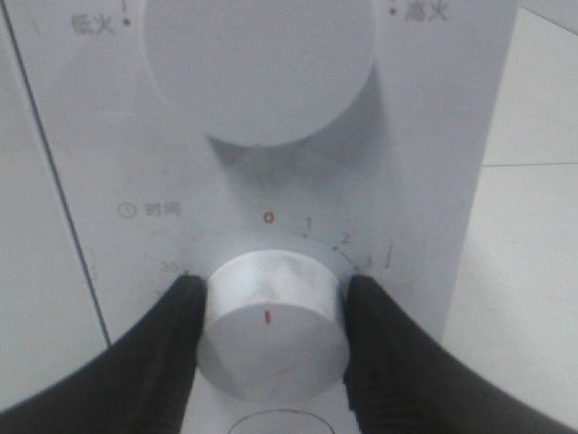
- vertical TCP jog to the larger power knob in wrist frame: Up 2.5 inches
- sideways move to the larger power knob: Left 0.1 inches
